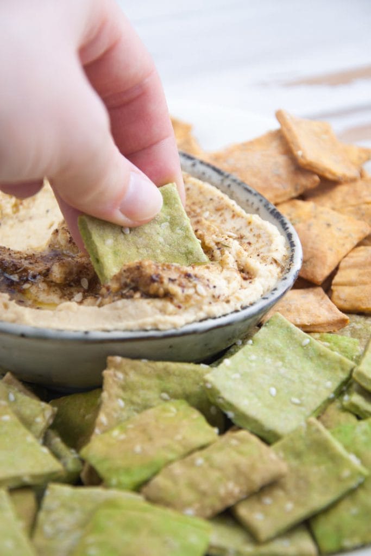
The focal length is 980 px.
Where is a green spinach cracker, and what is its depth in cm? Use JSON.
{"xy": [143, 239], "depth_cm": 25.9}
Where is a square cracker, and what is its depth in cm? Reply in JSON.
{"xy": [277, 379], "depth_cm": 24.5}
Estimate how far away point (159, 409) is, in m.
0.234
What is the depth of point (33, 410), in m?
0.237
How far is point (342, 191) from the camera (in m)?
0.359
